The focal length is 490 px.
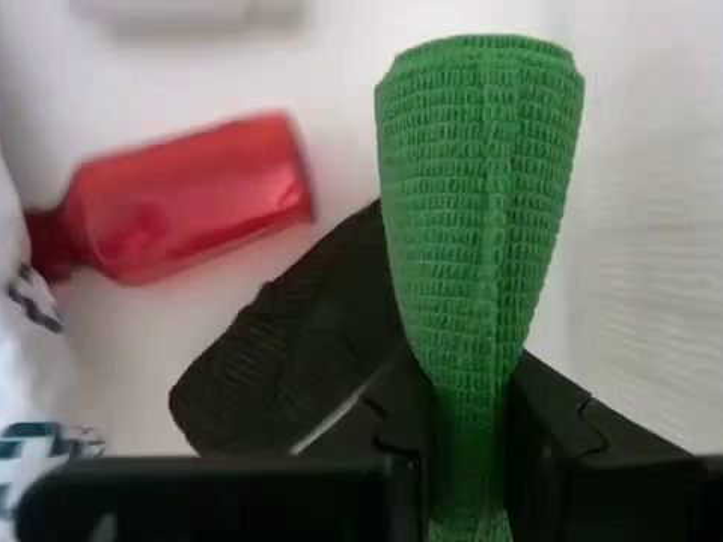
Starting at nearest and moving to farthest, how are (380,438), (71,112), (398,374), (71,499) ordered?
1. (71,499)
2. (380,438)
3. (398,374)
4. (71,112)

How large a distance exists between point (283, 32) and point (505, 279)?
0.460 ft

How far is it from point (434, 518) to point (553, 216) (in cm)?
5.8

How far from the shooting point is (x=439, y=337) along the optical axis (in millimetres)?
82

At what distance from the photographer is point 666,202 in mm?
212

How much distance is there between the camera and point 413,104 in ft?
0.266

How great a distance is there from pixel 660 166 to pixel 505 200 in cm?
17.9

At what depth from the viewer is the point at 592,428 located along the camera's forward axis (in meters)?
0.062

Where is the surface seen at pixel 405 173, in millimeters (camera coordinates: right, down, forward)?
(8, -17, 84)

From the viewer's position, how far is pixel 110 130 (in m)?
0.175

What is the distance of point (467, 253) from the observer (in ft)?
0.259

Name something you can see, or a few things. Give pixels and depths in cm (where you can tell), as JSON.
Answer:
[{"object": "red-orange bottle", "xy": [172, 196]}, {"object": "green block", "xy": [475, 196], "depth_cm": 7.7}, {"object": "black block", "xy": [279, 369]}]

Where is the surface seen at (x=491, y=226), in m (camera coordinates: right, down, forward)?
(0.021, -0.007, 0.077)

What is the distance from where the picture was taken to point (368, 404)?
7.2 cm

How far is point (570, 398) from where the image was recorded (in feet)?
0.233

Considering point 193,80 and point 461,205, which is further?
point 193,80

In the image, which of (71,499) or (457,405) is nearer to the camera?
(71,499)
